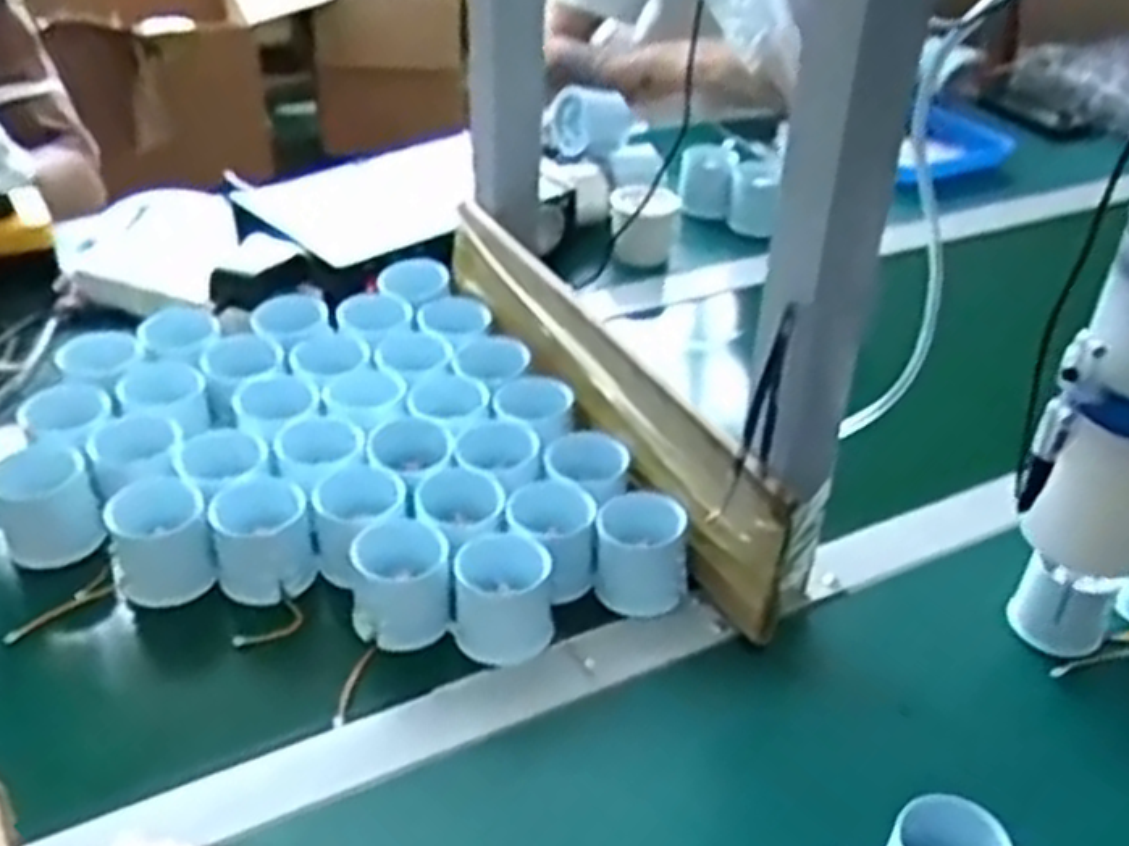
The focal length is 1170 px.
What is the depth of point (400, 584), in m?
0.632
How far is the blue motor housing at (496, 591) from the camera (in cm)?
64.4
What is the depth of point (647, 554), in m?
0.653
